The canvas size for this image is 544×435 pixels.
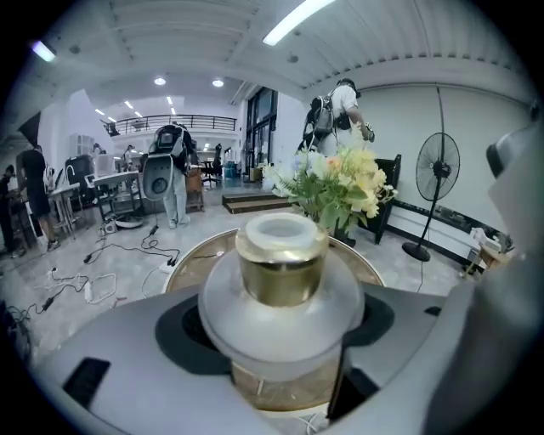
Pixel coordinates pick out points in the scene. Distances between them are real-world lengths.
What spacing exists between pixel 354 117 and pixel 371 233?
1566 mm

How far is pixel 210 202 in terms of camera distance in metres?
2.344

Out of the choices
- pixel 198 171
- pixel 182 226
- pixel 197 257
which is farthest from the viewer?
pixel 198 171

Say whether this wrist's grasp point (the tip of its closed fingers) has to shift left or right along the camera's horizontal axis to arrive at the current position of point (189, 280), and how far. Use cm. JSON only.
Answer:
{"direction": "left", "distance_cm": 25.7}

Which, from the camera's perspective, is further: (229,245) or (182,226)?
(182,226)

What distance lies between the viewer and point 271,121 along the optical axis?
4265 mm

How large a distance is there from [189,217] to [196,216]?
108 mm

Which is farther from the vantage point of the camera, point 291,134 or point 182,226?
point 291,134

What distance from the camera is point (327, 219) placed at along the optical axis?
0.664 feet

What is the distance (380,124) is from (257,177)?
143.45 inches

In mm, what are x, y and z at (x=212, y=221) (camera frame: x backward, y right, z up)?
(-1698, -860, -46)

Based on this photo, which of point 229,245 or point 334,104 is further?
point 334,104

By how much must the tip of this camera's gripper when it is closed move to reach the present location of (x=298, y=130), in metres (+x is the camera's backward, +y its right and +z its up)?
(-2.896, 0.636, 2.385)

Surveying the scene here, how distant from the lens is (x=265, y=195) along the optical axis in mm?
2631

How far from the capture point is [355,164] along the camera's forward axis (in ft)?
0.535

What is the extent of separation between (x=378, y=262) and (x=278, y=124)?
14.455 feet

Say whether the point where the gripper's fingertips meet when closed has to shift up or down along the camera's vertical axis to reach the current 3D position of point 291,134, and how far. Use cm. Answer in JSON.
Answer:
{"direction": "up", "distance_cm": 243.6}

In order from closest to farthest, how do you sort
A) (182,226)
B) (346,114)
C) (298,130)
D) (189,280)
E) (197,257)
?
(189,280) → (197,257) → (346,114) → (182,226) → (298,130)

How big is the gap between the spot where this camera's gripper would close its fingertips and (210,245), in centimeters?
42.7

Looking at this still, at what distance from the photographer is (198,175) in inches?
70.52

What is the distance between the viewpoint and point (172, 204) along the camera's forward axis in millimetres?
1381

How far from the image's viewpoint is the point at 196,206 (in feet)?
6.671

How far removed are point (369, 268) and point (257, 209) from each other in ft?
6.628

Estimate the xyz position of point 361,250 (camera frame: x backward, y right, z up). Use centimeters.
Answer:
(-123.4, 95.4, -35.4)

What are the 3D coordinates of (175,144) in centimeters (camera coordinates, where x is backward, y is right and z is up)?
(-101.5, -100.6, 74.6)

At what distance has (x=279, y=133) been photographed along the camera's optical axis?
369.0 cm

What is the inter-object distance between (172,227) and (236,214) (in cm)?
95.2
